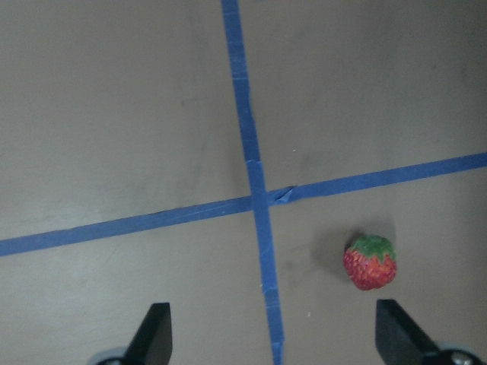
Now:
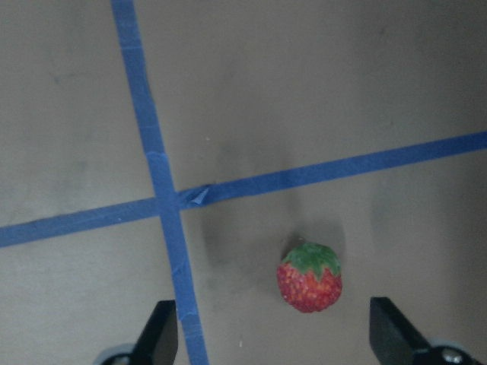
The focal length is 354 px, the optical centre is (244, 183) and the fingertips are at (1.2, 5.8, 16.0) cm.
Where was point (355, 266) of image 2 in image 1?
[402, 254]
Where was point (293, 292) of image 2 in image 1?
[360, 272]
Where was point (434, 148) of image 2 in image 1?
[469, 161]
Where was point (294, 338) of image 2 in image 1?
[352, 310]
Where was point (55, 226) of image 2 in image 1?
[174, 217]
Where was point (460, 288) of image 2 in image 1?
out of view
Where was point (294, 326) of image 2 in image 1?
[353, 301]
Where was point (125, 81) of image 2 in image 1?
[233, 104]
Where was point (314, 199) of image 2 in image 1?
[373, 200]
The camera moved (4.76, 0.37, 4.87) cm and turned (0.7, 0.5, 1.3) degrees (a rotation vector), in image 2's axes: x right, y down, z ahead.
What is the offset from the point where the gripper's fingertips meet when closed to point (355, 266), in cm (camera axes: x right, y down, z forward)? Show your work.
Same point in image 1: (402, 254)
Lens distortion: small
Without the rotation = (402, 254) rotated by (-0.7, -0.5, -1.3) degrees = (400, 255)
Parallax in x = 400 − 355 = 45 px
Pixels from centre = 400 − 244 = 156 px
Depth = (focal length × move right − pixels from centre × move ahead) / parallax = (354 × 4.76 − 156 × 4.87) / 45 = (1685.04 − 759.72) / 45 = 925.32 / 45 = 20.6 cm
Right of the camera = (x − centre x) × depth / focal length = (355 − 244) × 20.6 / 354 = 6.5 cm
Down from the camera = (y − centre y) × depth / focal length = (266 − 183) × 20.6 / 354 = 4.8 cm
From the fingertips = (right, down, depth) − fingertips = (6.5, 4.8, 20.6) − (1.2, 5.8, 16.0) = (5.3, -1.0, 4.6) cm
Between the fingers? no
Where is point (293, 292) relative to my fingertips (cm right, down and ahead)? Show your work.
Same point in image 1: (360, 272)
Lens distortion: small
Without the rotation = (360, 272) rotated by (-0.7, -0.5, -1.3) degrees = (359, 274)
Parallax in x = 359 − 293 = 66 px
Pixels from centre = 359 − 244 = 115 px
Depth = (focal length × move right − pixels from centre × move ahead) / parallax = (354 × 4.76 − 115 × 4.87) / 66 = (1685.04 − 560.05) / 66 = 1124.99 / 66 = 17.0 cm
Right of the camera = (x − centre x) × depth / focal length = (293 − 244) × 17.0 / 354 = 2.4 cm
Down from the camera = (y − centre y) × depth / focal length = (292 − 183) × 17.0 / 354 = 5.2 cm
From the fingertips = (right, down, depth) − fingertips = (2.4, 5.2, 17.0) − (1.2, 5.8, 16.0) = (1.2, -0.6, 1.0) cm
Between the fingers? maybe
